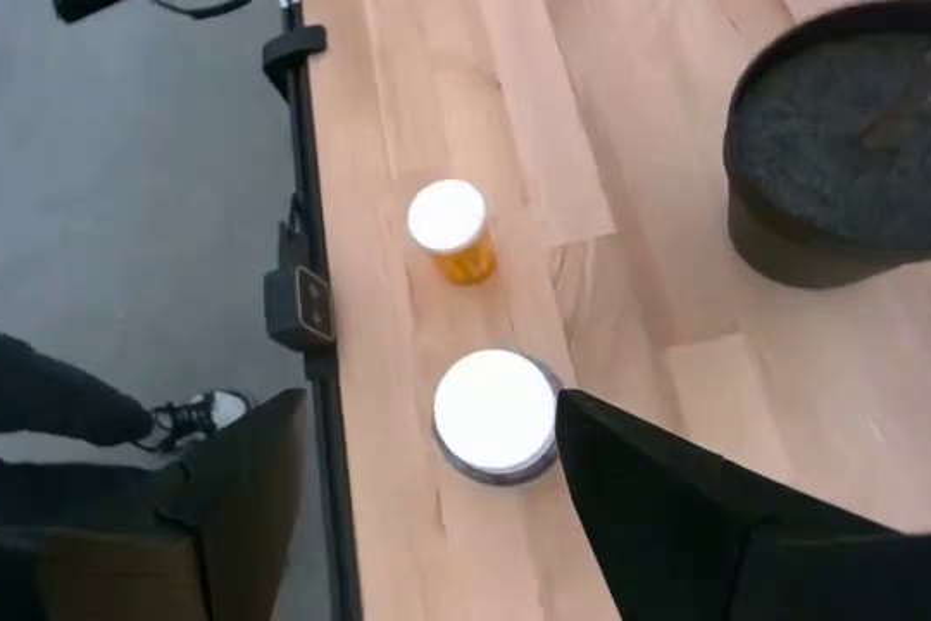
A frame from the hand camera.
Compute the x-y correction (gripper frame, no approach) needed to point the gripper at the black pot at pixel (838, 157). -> The alignment correction needed for the black pot at pixel (838, 157) in the gripper's own frame is 18.8 cm to the right and 3.4 cm up.
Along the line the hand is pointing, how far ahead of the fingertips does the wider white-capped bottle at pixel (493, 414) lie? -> About 10.5 cm.
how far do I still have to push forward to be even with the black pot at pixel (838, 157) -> About 15.7 cm, forward only.
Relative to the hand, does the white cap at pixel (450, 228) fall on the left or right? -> Right, I think.
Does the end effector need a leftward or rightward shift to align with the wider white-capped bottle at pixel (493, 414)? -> Right, as far as I can tell.
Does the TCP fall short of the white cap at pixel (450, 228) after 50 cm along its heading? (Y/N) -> N
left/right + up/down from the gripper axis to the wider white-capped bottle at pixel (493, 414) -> Move the gripper 3.3 cm to the right and 6.4 cm down.
